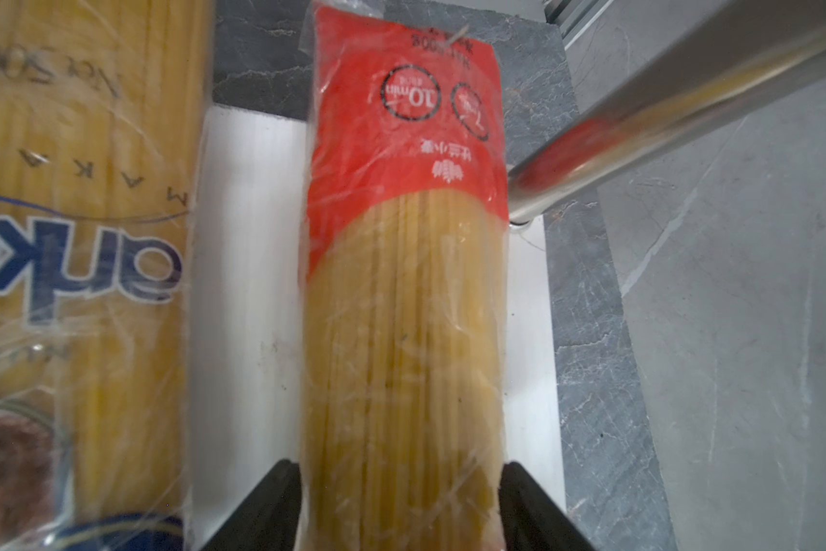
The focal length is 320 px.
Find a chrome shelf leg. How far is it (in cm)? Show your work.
Location: (685, 100)
Edges: (667, 49), (708, 132)
Span in the image = √((708 - 667)² + (132 - 49)²) = 93 px
Physical span ≈ 2.5 cm
Distance = focal length · physical span / span in the image = 320 · 2.5 / 93 = 8.6 cm
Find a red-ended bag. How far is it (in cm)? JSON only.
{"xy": [404, 251], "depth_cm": 10.4}
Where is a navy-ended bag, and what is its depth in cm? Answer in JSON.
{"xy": [82, 251], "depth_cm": 7.9}
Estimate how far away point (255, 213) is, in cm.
12.5
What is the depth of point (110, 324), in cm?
8.1
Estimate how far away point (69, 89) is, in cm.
8.2
